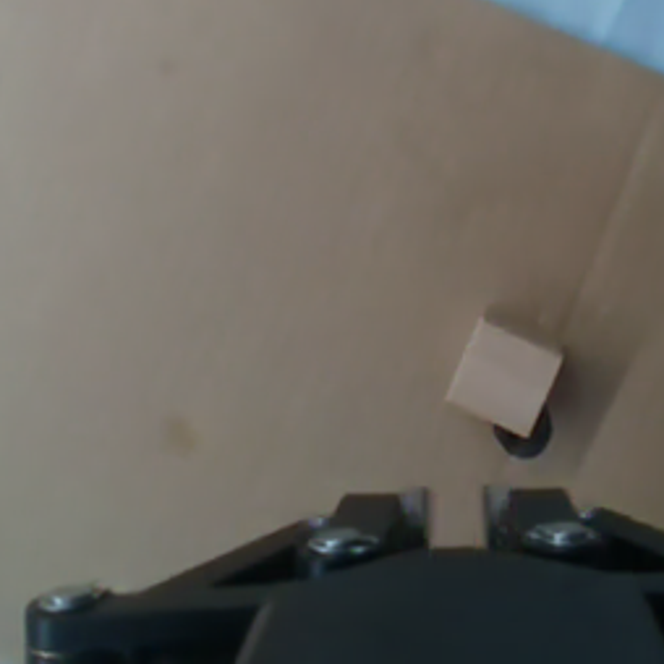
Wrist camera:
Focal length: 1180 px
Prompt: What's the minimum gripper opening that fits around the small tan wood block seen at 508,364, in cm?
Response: about 3.0 cm

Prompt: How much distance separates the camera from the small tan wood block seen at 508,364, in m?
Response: about 0.386 m

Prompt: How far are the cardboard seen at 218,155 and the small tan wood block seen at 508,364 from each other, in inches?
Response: about 5.0 in

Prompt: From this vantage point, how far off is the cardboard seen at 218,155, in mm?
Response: about 418 mm

